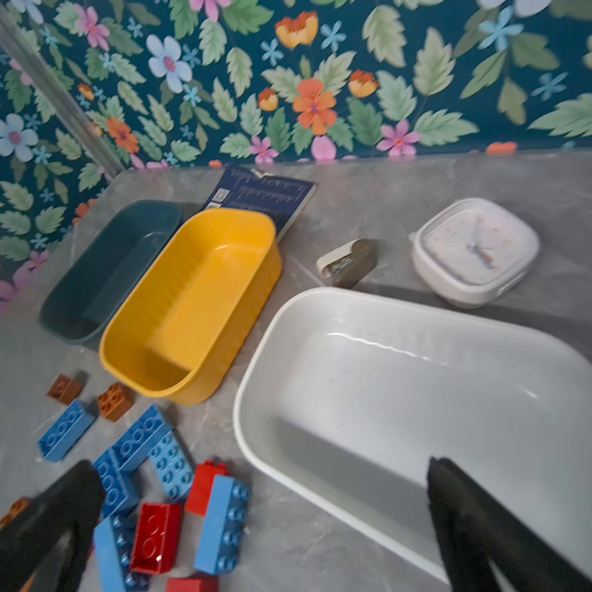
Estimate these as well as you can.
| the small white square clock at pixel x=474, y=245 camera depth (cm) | 32.5 |
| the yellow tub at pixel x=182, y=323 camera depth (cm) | 46.3 |
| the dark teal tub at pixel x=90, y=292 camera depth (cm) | 55.1 |
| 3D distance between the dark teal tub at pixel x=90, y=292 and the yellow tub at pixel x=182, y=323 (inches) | 7.8 |
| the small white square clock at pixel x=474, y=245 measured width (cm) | 10.2 |
